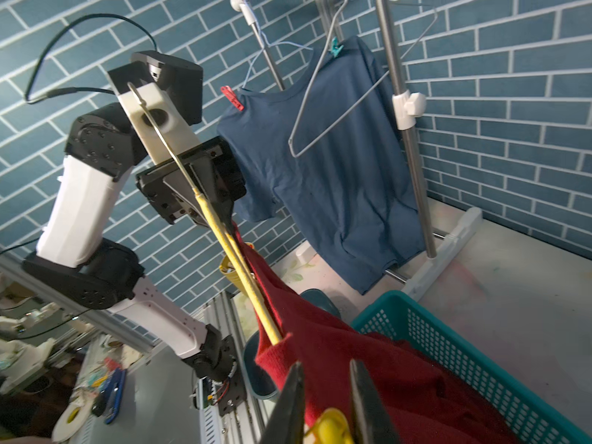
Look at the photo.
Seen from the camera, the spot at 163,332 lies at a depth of fifty-four centimetres.
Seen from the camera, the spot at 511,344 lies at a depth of forty-one centimetres.
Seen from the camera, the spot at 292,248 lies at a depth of ninety-eight centimetres.
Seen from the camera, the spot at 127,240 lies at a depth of seventy-seven centimetres.
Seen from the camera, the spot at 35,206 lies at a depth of sixty-seven centimetres.
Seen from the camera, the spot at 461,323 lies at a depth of forty-seven centimetres.
